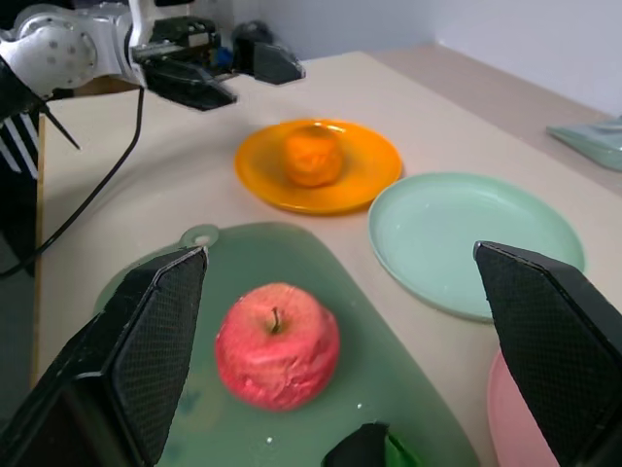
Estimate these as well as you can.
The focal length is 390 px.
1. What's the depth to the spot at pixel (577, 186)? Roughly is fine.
449 mm
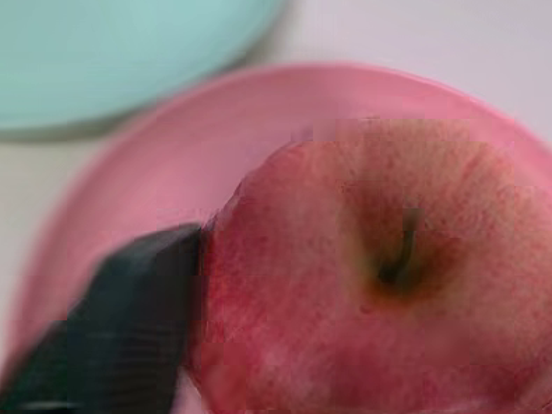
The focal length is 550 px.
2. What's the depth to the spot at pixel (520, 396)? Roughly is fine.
81 mm
